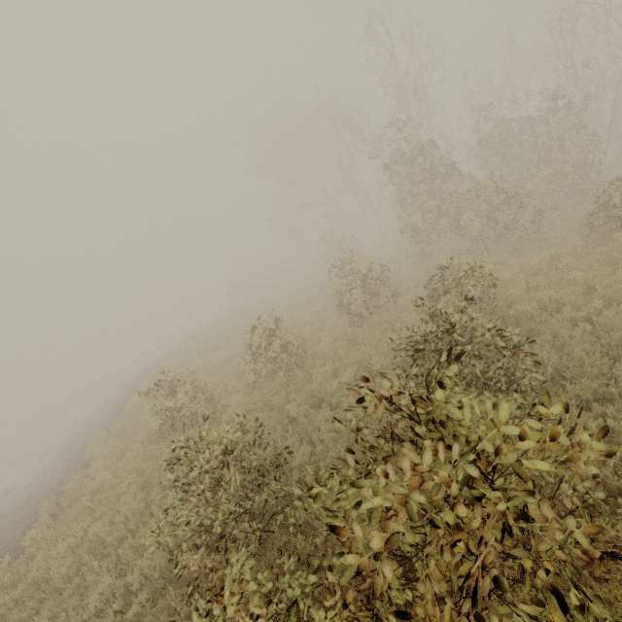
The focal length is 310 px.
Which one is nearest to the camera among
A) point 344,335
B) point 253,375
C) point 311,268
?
point 253,375

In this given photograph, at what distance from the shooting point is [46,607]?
547cm

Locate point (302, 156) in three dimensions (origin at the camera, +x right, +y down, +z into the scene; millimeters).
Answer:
(-778, -14511, 29297)

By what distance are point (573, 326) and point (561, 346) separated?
1011mm

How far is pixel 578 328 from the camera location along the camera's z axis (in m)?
7.23

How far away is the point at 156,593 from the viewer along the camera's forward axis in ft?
17.4

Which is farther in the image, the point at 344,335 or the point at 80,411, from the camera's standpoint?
the point at 80,411

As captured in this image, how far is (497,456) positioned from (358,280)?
31.7 feet

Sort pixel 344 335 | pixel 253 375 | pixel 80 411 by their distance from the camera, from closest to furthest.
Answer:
pixel 253 375 → pixel 344 335 → pixel 80 411

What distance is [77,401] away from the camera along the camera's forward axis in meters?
18.3

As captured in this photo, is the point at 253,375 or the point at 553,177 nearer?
the point at 253,375

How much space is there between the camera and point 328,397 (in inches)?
314

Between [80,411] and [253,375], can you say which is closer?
[253,375]

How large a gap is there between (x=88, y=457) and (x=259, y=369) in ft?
19.8

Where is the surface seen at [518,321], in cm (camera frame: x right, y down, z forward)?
(525, 26, 788)

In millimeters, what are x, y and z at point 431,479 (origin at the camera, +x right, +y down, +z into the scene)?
(882, 1239, 2285)

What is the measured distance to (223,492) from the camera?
485 centimetres

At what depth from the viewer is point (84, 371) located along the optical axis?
87.0ft

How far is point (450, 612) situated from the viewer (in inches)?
87.8

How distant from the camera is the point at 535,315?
25.0ft

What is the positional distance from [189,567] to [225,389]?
6962 millimetres
